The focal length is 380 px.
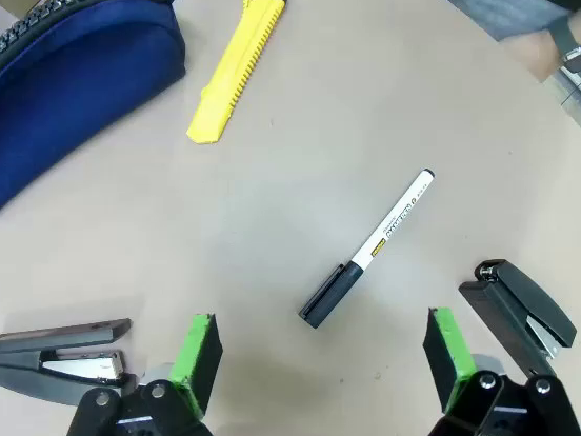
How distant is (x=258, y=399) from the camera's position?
0.780 ft

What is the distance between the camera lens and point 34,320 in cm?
22.9

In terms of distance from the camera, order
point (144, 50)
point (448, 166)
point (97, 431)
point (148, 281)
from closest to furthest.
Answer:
point (97, 431)
point (144, 50)
point (148, 281)
point (448, 166)

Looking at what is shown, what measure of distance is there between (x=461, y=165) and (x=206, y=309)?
215 mm

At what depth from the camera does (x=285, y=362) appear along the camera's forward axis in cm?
24.2

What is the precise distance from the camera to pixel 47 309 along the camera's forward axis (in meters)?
0.231

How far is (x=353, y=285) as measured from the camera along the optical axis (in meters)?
0.252

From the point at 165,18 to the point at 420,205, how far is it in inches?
8.44

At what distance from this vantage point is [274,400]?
9.40 inches

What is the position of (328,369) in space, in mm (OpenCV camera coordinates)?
(26, 103, 244)

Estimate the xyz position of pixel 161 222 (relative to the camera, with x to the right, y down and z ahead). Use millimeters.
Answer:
(-87, 3, 246)

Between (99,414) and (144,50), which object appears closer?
(99,414)

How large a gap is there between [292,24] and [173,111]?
0.115 meters

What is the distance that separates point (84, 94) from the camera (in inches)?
8.27

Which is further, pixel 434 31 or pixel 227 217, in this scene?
pixel 434 31

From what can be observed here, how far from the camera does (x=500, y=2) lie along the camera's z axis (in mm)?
330

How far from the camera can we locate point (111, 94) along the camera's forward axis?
0.219 metres

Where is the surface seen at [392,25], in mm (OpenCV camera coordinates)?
(84, -161, 281)

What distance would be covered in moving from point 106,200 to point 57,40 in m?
0.115

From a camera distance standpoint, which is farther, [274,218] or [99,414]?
[274,218]

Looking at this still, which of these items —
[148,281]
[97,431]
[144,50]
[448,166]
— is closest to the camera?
[97,431]

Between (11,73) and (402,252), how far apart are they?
11.07 inches

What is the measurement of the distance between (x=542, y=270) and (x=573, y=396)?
0.452 ft
